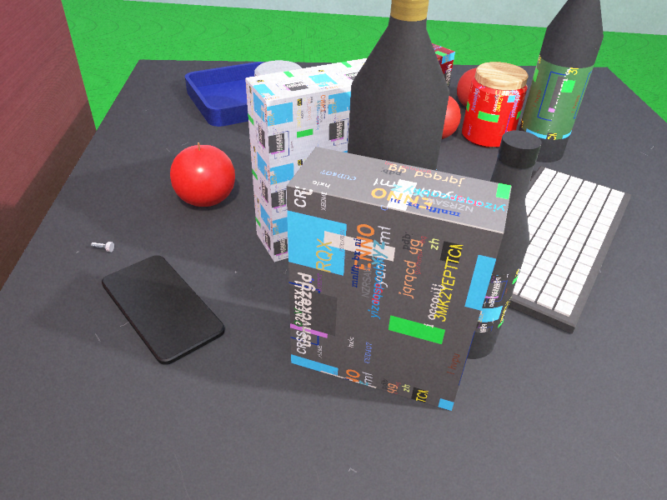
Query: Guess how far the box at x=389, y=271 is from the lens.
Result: 16.9 in
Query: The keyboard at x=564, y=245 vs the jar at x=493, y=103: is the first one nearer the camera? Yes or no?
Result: Yes
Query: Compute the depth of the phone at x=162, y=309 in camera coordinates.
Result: 22.9 in
